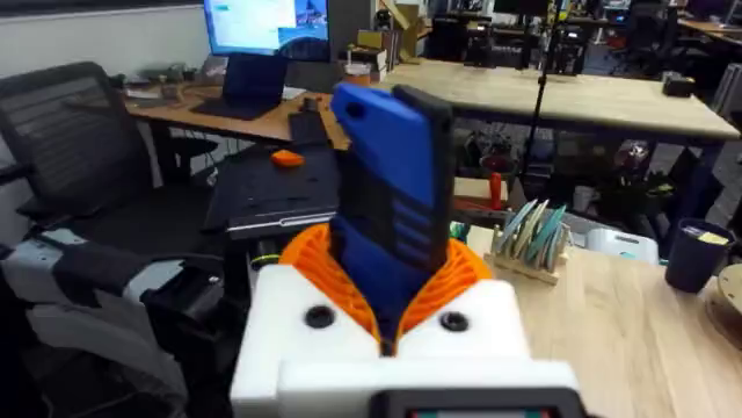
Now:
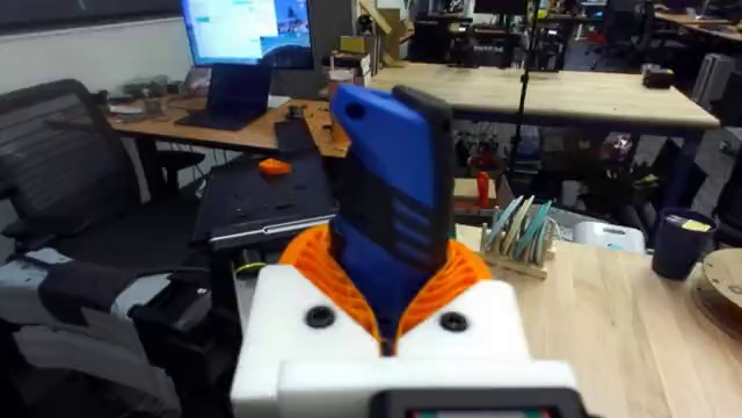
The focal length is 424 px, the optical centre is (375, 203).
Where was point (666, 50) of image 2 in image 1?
[687, 58]
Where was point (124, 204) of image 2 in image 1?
[137, 189]
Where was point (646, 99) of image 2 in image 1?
[664, 107]
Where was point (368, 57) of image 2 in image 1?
[384, 52]
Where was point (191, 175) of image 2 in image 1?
[204, 163]
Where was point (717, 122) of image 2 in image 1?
[736, 133]
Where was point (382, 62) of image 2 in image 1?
[398, 58]
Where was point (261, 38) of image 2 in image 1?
[279, 29]
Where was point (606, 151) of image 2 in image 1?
[621, 158]
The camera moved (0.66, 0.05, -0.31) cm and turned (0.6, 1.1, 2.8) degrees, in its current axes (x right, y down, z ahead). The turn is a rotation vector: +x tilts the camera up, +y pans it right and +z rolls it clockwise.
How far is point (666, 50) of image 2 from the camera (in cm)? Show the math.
In image 1: (687, 58)
Lens distortion: small
Without the rotation = (687, 58) rotated by (-0.6, -1.1, -2.8) degrees = (666, 50)
Shift in x = 666 - 666 = 0 px, too small to triangulate
Estimated depth ≈ 450.3 cm
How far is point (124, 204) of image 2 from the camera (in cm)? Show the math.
In image 1: (137, 189)
Lens distortion: small
Without the rotation = (137, 189) rotated by (-0.6, -1.1, -2.8) degrees = (126, 205)
Shift in x = 126 - 124 = 2 px, too small to triangulate
Estimated depth ≈ 182.2 cm
